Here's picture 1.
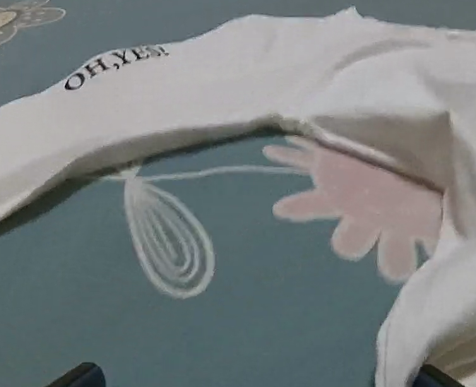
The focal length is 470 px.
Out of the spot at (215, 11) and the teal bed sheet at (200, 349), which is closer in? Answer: the teal bed sheet at (200, 349)
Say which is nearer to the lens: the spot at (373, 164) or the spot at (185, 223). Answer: the spot at (185, 223)
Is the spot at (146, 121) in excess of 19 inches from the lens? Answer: no
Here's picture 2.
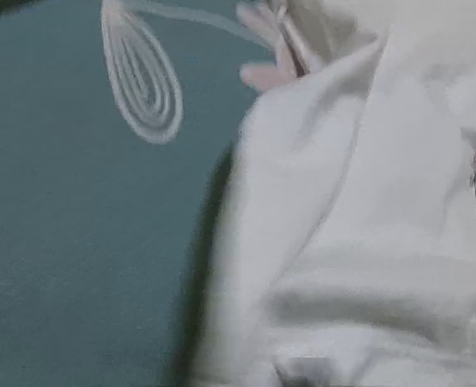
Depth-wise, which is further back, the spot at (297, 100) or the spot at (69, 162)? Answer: the spot at (297, 100)
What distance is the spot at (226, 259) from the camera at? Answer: 6.6 inches
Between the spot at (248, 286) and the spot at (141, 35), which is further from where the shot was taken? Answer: the spot at (141, 35)
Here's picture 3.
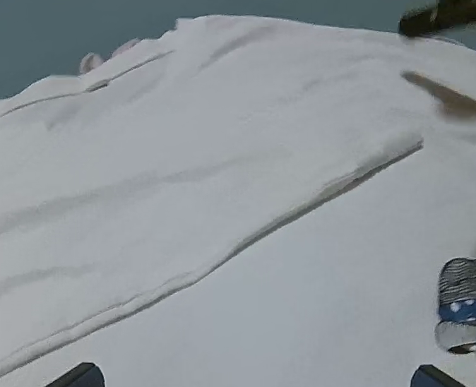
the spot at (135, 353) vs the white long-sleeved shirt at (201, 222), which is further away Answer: the white long-sleeved shirt at (201, 222)
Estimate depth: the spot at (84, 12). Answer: 16.0 inches
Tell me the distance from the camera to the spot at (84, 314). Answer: 7.7 inches
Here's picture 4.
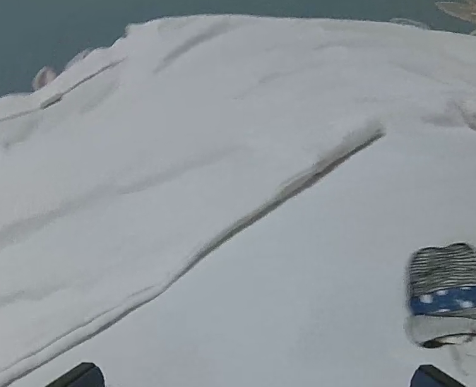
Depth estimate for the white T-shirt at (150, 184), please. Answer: 9.7 inches
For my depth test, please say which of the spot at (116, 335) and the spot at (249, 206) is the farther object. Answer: the spot at (249, 206)
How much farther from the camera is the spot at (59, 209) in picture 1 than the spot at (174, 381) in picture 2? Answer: 2.8 inches
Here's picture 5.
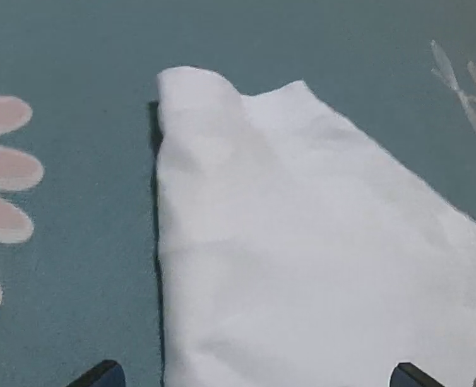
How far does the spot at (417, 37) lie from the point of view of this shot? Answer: 15.6 inches
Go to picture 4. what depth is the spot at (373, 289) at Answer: 8.0 inches
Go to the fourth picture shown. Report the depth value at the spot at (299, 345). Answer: 7.4 inches
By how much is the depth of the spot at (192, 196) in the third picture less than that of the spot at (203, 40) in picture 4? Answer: 4.0 inches
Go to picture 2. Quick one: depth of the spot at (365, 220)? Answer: 8.1 inches
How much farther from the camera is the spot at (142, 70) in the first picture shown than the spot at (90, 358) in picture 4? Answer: 5.7 inches
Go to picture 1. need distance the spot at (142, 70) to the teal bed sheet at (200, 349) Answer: 8.9 inches
